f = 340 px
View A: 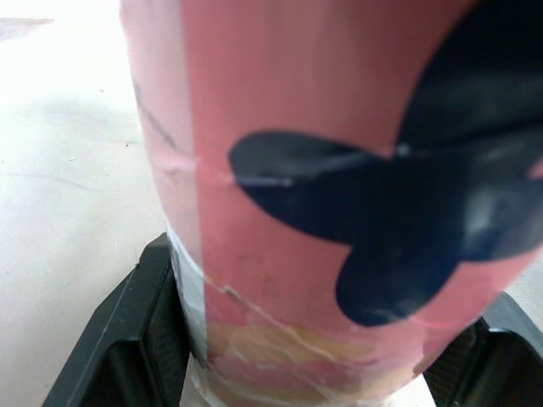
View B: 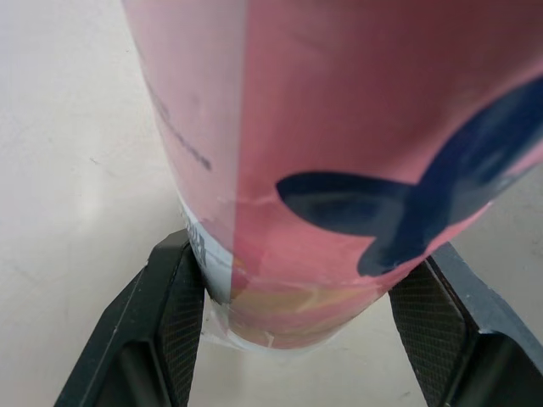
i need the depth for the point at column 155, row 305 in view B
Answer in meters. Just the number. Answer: 0.063
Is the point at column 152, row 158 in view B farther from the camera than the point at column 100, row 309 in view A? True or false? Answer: true
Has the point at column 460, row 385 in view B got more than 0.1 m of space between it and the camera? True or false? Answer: false
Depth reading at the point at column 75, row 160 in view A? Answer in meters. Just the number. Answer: 0.135
